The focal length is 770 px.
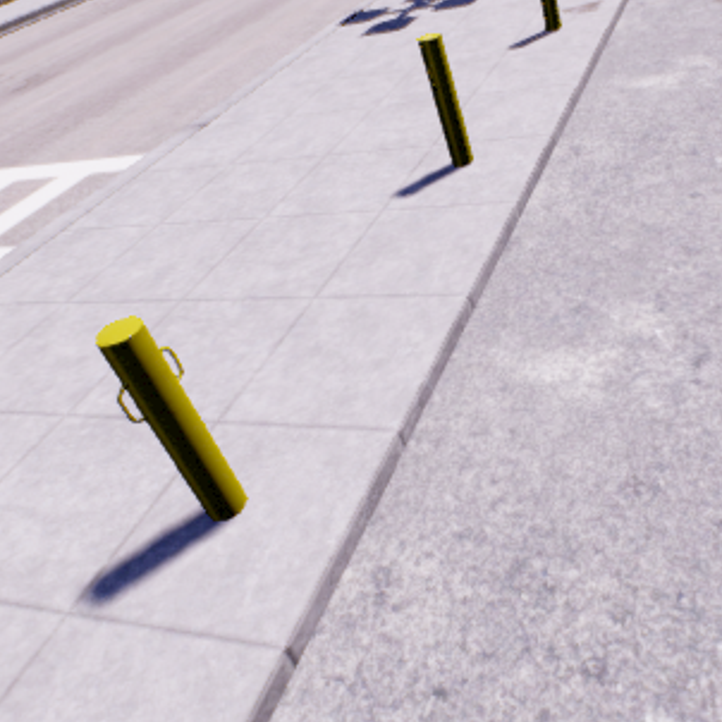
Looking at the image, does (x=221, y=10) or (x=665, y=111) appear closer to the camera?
(x=665, y=111)

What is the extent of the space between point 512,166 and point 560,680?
4678mm

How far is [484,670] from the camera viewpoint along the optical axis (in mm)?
3260

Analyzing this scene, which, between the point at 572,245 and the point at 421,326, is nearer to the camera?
the point at 421,326

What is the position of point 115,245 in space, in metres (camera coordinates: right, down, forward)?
(-2.26, -1.16, 7.90)

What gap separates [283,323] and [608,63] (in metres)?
5.39

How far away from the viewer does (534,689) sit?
3.11 m

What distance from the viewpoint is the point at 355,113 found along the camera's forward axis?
9.04m

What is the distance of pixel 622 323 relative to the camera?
4.65m

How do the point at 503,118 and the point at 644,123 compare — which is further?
the point at 503,118

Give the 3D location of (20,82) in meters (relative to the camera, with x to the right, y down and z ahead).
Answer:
(-7.20, -6.17, 17.99)

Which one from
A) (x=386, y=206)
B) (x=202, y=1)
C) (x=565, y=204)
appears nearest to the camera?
(x=565, y=204)

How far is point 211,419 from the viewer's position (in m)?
5.08

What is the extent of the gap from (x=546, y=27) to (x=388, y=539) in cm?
796

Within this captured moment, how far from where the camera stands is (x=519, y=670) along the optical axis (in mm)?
3197

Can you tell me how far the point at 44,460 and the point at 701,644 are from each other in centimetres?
407

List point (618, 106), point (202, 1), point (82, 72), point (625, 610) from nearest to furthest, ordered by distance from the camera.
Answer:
point (625, 610) → point (618, 106) → point (82, 72) → point (202, 1)

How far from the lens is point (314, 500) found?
4188 millimetres

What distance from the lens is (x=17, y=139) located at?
1368cm

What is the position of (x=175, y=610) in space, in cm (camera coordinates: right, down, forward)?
(-81, 115, 395)

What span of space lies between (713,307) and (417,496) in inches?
85.7

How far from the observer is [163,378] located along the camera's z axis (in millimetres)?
3816

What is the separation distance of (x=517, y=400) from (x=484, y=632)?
1464 mm
